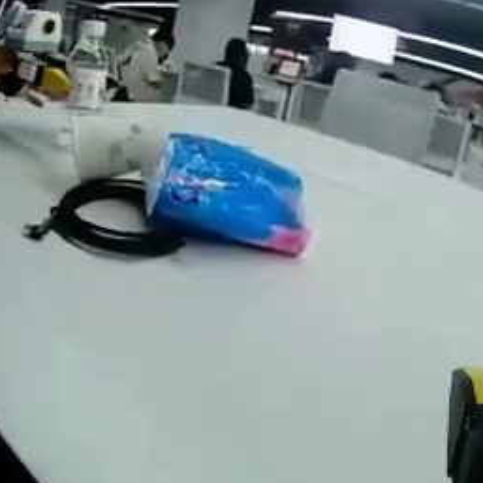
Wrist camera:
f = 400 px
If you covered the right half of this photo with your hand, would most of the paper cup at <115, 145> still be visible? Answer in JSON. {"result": "yes"}
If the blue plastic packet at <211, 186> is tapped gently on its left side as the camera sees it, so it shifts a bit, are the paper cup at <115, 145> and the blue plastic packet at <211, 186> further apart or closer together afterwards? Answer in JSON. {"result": "further apart"}
